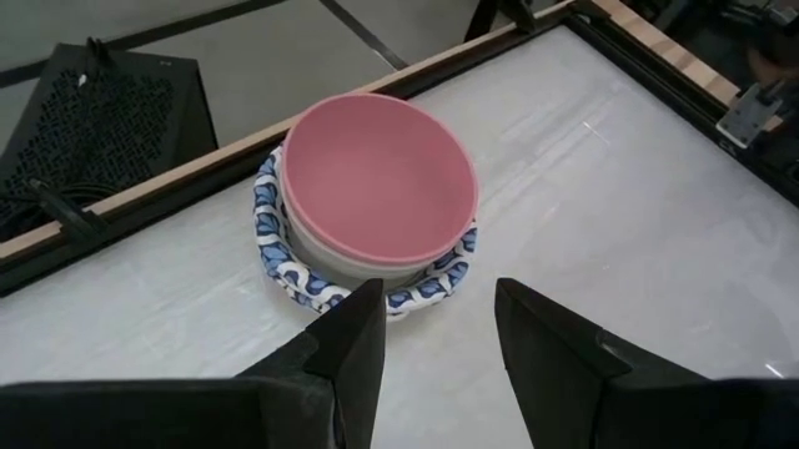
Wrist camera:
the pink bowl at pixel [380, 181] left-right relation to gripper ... Left
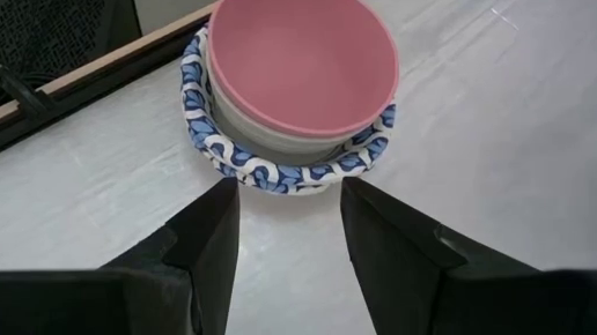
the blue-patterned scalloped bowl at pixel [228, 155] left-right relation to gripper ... Left
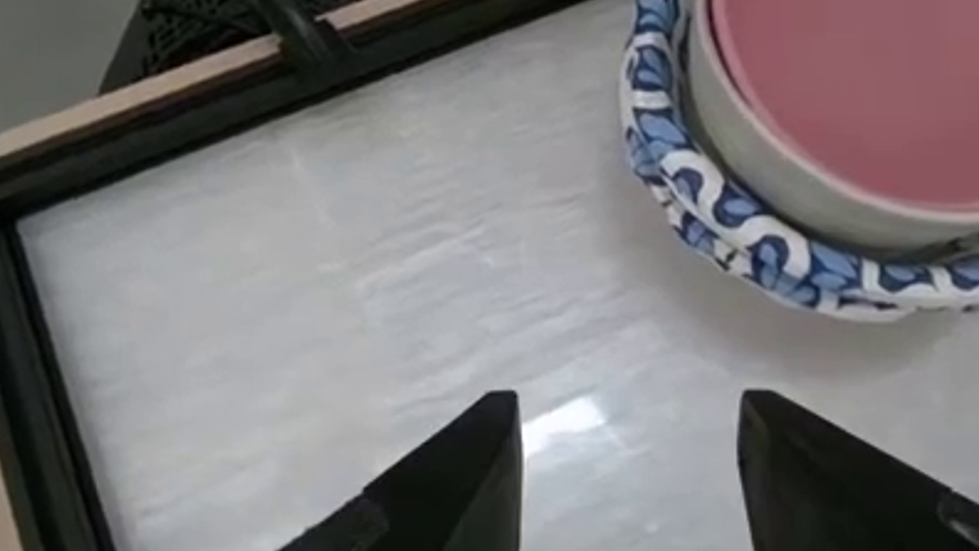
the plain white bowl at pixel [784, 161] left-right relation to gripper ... Right
